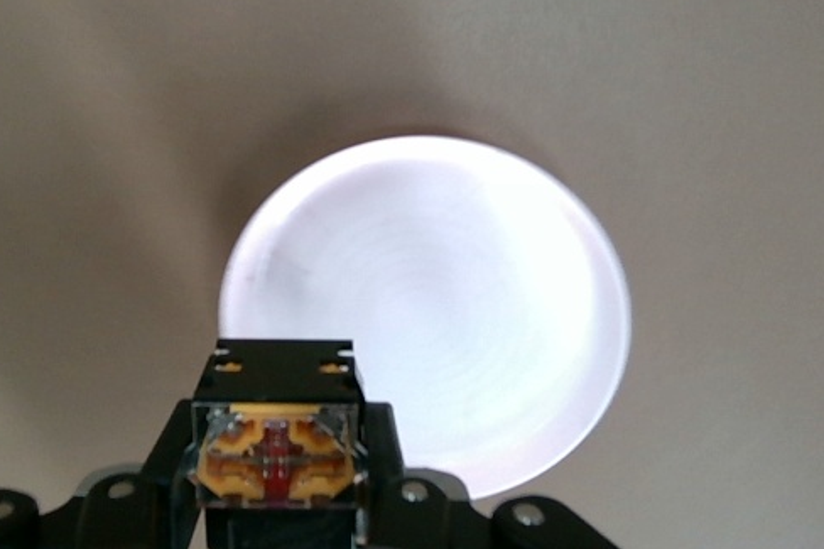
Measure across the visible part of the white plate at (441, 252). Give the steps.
Actual size ≈ 18.0 cm
Edge pixels: (284, 185), (605, 407)
Apparent size = sqrt((605 - 284)^2 + (407 - 185)^2) = 390 px
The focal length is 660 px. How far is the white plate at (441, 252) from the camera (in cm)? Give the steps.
Distance from the camera = focal length * actual size / apparent size = 660 * 18.0 / 390 = 30.5 cm
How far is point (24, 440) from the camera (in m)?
0.362
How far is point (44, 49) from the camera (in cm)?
30.1
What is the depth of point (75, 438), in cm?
35.8
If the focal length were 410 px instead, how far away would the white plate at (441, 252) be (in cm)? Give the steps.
Distance from the camera = focal length * actual size / apparent size = 410 * 18.0 / 390 = 18.9 cm
